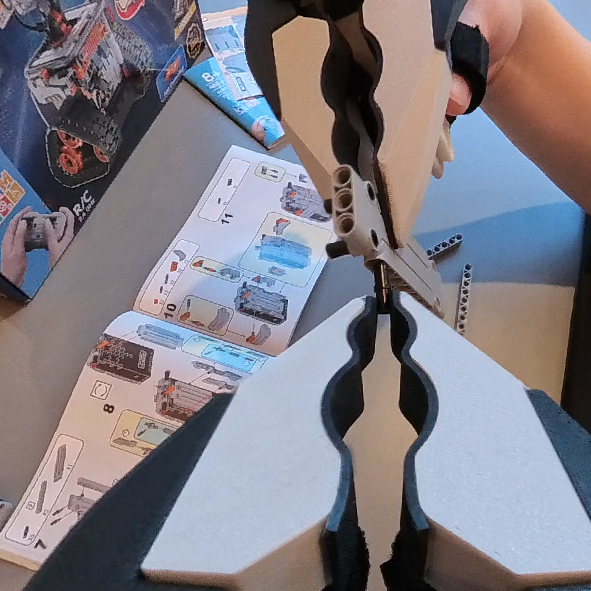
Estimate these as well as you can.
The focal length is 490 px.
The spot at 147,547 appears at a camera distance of 0.07 m.
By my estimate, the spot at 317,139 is 0.18 m from the camera.
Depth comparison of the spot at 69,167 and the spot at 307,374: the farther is the spot at 69,167.
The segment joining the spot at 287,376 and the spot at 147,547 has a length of 0.04 m.
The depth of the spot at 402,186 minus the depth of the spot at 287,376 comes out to 0.06 m.
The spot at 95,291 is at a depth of 0.43 m.
